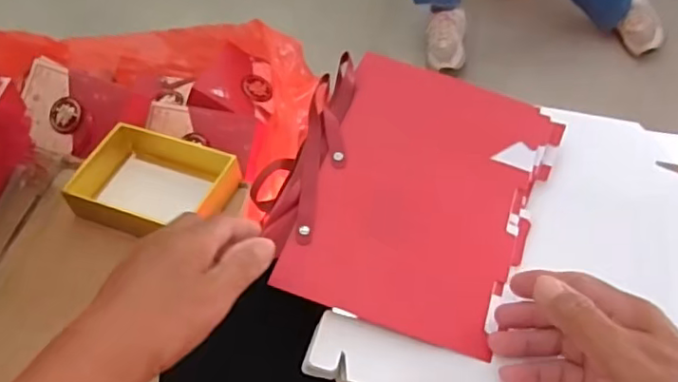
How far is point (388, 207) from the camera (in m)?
0.48
